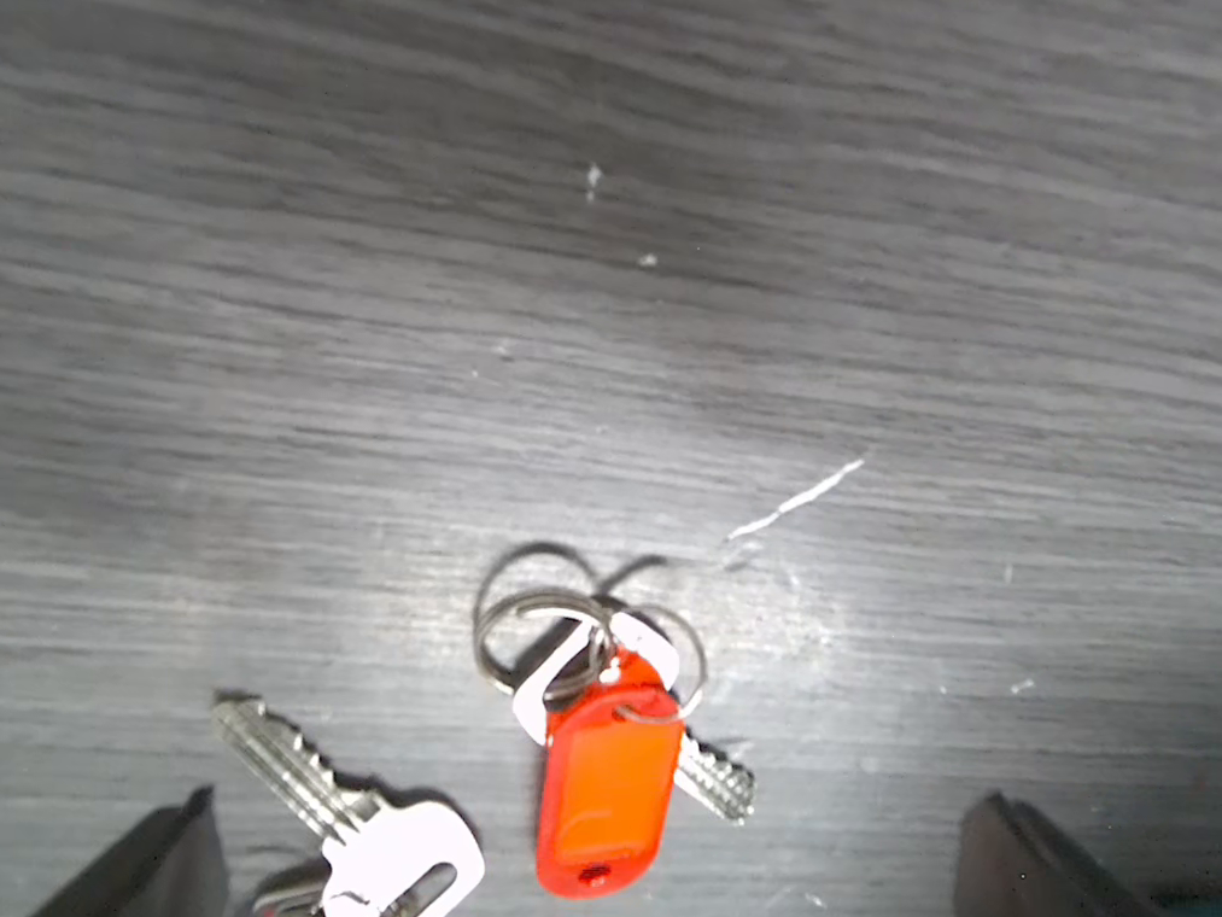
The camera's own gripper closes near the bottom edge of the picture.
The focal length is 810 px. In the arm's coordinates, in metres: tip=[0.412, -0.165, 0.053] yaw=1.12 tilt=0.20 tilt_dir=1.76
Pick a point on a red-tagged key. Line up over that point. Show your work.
Red-tagged key: pixel (604, 790)
Spot straight below the gripper: (535, 671)
Gap right in the picture ~ 0.011 m
Gap up in the picture ~ -0.020 m
Picture right, in the arm's axes = (cos(yaw), sin(yaw)) = (cos(1.12), sin(1.12)) = (0.436, 0.900)
Picture up, in the arm's axes = (-sin(yaw), cos(yaw)) = (-0.900, 0.436)
Move = gap right * picture right + gap up * picture up = 0.011 * (0.436, 0.900) + (-0.020) * (-0.900, 0.436) = (0.023, 0.001) m
Target = tip + move = (0.412, -0.165) + (0.023, 0.001) = (0.435, -0.164) m
Length of the move = sqrt(0.023**2 + 0.001**2) = 0.023 m
Lined up already (within 0.02 m)? 0.023 >= 0.02, so no
